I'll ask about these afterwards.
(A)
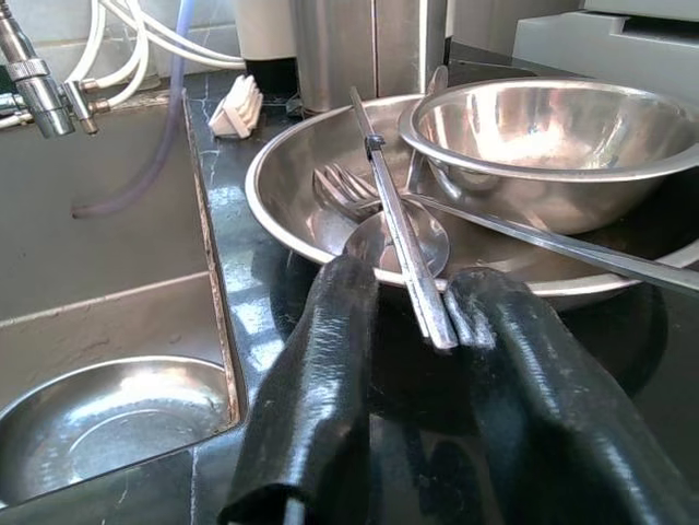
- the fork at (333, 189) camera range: 8.9 in
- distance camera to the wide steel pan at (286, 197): 7.9 in
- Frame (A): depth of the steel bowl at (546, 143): 8.3 in
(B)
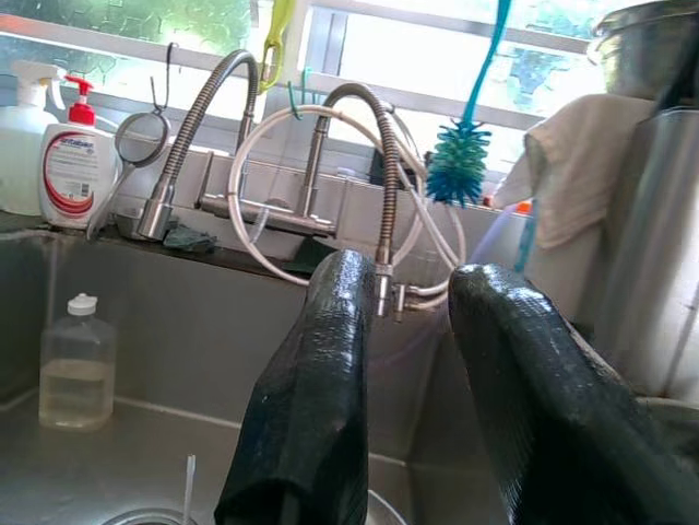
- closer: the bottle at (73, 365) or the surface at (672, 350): The surface at (672, 350)
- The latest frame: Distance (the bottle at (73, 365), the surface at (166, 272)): 6.1 in
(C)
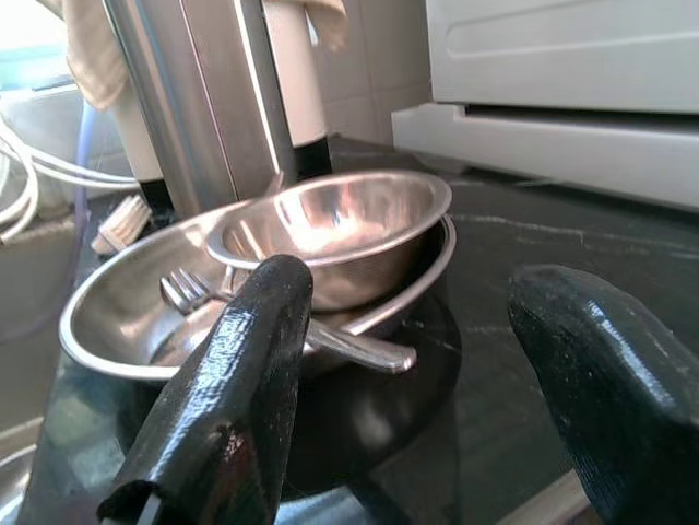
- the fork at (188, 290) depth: 10.0 in
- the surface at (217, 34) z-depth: 12.5 in
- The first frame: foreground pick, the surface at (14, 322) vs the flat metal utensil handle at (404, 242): The flat metal utensil handle at (404, 242)
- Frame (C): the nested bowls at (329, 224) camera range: 10.2 in
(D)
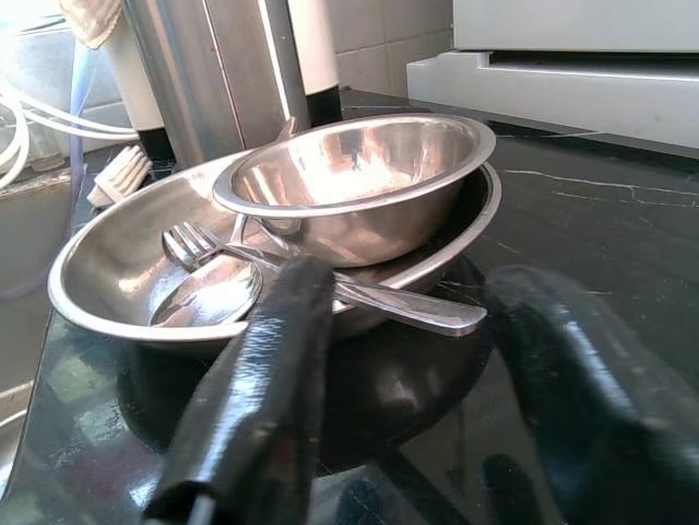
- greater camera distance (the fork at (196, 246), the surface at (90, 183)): The surface at (90, 183)
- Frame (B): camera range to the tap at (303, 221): 22.1 in
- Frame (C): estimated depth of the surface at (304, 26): 17.2 in
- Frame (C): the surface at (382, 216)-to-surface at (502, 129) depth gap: 6.8 in
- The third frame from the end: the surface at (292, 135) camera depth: 23.0 in
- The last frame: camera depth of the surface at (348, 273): 7.2 in
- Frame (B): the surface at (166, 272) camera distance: 22.6 in
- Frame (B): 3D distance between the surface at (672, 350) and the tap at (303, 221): 15.9 in
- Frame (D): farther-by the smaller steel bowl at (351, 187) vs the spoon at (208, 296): 1.7 in
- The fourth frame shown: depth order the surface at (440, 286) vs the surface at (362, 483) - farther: The surface at (440, 286)
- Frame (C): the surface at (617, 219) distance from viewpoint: 10.6 in
